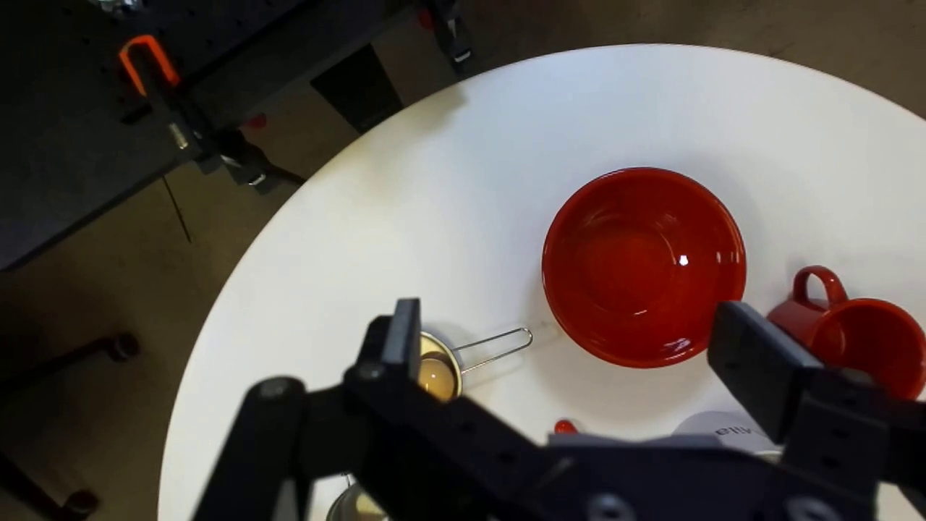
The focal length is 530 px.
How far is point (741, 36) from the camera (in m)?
1.17
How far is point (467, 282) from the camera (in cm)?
50.0
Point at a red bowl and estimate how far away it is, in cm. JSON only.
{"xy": [644, 252], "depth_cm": 44.7}
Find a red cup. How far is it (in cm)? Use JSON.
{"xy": [859, 333], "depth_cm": 38.6}
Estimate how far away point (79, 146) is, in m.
0.42
